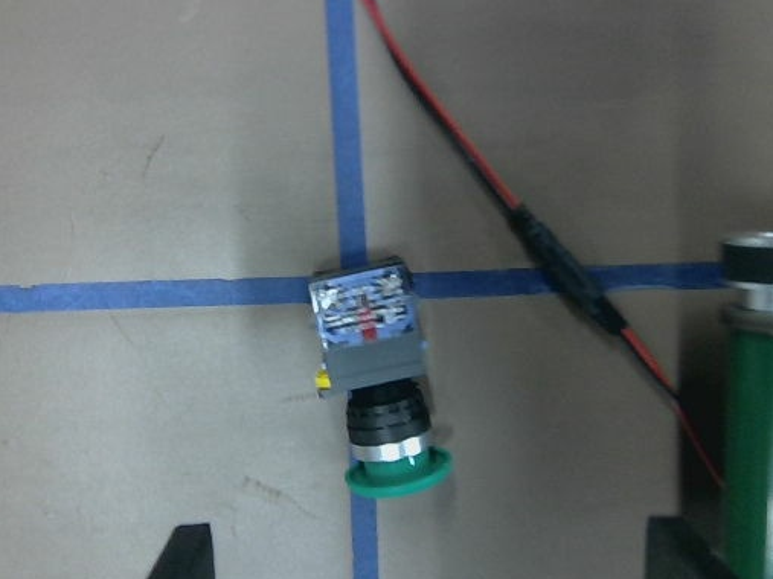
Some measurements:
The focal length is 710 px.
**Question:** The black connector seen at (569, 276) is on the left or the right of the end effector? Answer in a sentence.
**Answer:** Compared with the jaws, the black connector seen at (569, 276) is off to the right.

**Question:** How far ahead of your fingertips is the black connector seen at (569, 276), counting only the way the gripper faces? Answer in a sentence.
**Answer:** Projected onto the approach axis, the distance from the fingertips to the black connector seen at (569, 276) comes to 10.3 centimeters.

